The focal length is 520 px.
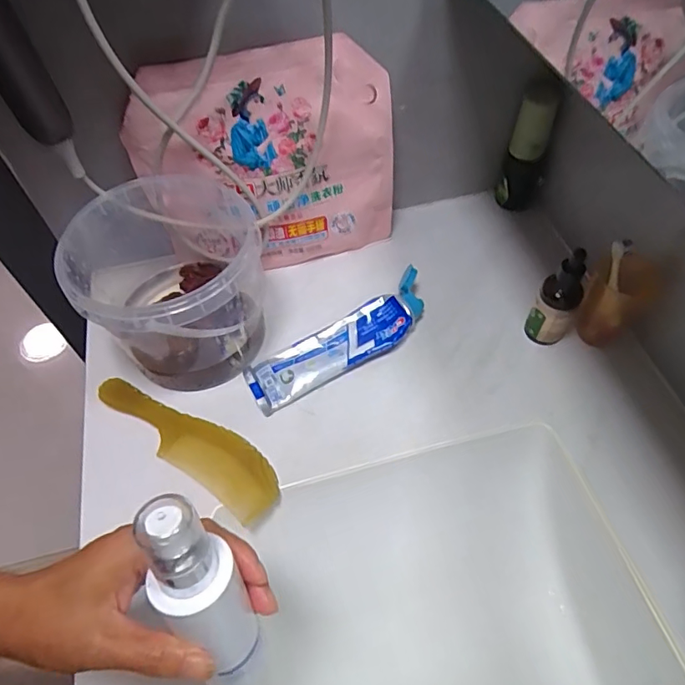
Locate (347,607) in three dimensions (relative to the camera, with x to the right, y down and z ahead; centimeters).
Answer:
(0.5, 24.6, 48.0)

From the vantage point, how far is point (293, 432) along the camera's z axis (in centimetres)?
47.0

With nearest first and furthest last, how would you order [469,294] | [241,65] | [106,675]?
[106,675] < [241,65] < [469,294]

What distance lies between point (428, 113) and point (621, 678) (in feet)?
1.830

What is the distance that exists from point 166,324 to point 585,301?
37.3 centimetres

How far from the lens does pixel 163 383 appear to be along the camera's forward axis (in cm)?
49.9

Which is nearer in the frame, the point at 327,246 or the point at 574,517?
the point at 574,517

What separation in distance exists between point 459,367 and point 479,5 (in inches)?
12.89

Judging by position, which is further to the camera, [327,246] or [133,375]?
[327,246]

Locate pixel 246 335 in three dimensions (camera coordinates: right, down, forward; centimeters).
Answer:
(-8.9, -0.7, 48.0)

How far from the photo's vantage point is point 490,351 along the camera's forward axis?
0.523 meters

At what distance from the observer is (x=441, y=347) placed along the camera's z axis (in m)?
0.523

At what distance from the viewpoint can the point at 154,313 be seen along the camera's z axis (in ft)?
1.259

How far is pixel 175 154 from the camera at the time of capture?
18.66 inches

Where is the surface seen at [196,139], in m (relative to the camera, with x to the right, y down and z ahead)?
(-0.130, -0.181, 0.461)

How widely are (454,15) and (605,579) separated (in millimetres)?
519

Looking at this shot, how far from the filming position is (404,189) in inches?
24.39

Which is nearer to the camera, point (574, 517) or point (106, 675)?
point (106, 675)

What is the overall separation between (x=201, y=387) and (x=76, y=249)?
0.541 ft

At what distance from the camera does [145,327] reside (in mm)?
390

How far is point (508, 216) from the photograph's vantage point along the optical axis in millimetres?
638

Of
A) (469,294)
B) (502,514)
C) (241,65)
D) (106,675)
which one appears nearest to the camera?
(106,675)

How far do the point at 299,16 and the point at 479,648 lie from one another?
2.005 feet
